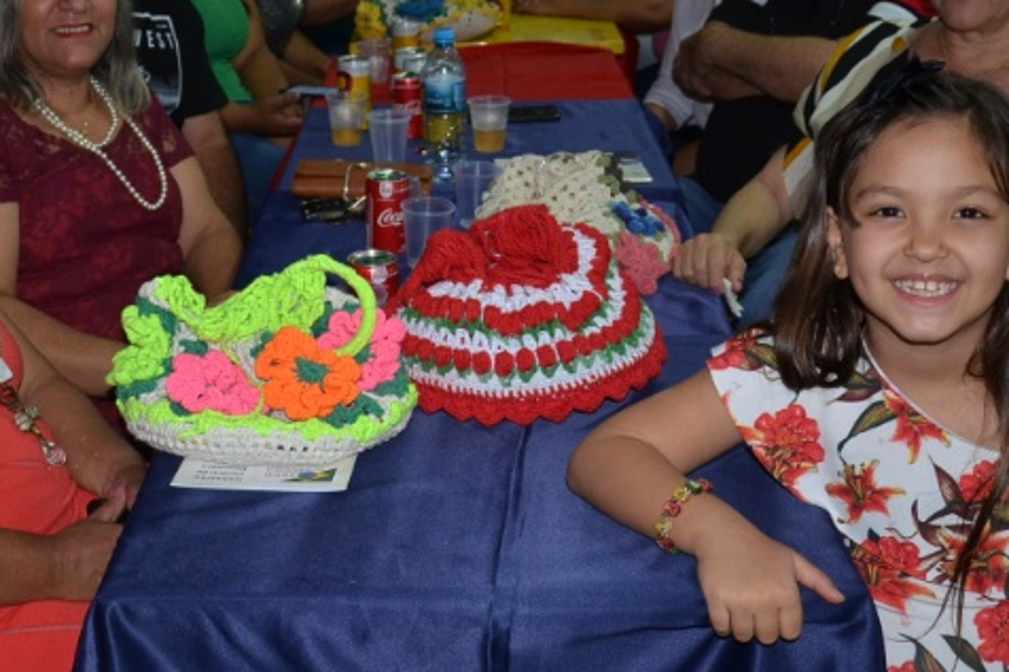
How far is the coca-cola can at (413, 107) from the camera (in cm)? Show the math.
Edges: (410, 72), (410, 140)
True span: about 14.7 cm
Span in the image = 140 - 72 = 68 px
Focal length: about 1430 px
Depth = focal length * true span / span in the image = 1430 * 14.7 / 68 = 309.1 cm
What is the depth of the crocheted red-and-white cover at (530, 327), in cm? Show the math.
Edges: (396, 314), (653, 314)
True span: about 31.2 cm
Span in the image = 653 - 396 = 257 px
Depth = focal length * true span / span in the image = 1430 * 31.2 / 257 = 173.6 cm
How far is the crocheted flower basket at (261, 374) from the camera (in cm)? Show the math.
Edges: (107, 382), (413, 382)
True span: about 35.8 cm
Span in the image = 413 - 107 = 306 px
Depth = focal length * true span / span in the image = 1430 * 35.8 / 306 = 167.3 cm
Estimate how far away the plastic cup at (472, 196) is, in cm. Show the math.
Edges: (464, 159), (466, 226)
True span: about 12.4 cm
Span in the image = sqrt((466 - 464)^2 + (226 - 159)^2) = 67 px
Depth = focal length * true span / span in the image = 1430 * 12.4 / 67 = 264.7 cm
